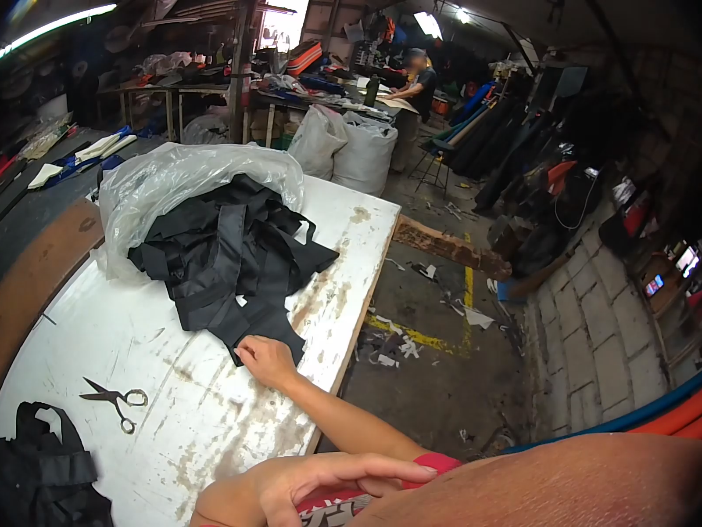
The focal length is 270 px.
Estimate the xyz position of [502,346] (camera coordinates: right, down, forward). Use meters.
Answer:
(1.055, 0.570, 1.601)

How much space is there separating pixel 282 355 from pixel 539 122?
10.003 feet

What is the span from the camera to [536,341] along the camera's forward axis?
5.034ft

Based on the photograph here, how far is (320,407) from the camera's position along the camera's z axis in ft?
1.319

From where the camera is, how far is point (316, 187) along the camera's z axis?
3.005ft

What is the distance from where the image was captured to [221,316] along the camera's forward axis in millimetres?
504

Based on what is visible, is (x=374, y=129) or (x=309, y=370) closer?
(x=309, y=370)

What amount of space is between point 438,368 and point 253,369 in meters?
1.257

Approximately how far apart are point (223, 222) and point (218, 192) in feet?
0.759

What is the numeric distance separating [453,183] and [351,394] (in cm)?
277.2

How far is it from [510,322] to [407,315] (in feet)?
2.785

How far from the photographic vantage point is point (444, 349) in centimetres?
152.1

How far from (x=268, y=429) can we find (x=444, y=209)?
2.628 m

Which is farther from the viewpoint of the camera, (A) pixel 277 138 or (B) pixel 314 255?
(A) pixel 277 138

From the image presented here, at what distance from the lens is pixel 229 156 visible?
652 millimetres

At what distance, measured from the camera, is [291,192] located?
0.716 m

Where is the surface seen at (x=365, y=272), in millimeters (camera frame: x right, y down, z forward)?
(38, 24, 708)

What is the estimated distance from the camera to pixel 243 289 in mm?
579

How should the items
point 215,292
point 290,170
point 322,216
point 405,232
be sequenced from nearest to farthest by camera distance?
1. point 215,292
2. point 290,170
3. point 322,216
4. point 405,232

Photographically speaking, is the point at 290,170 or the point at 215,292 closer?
the point at 215,292

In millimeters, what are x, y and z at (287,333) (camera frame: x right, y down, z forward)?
(-129, 143, 533)

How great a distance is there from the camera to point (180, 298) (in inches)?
18.03

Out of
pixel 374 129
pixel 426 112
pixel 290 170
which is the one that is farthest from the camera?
pixel 426 112
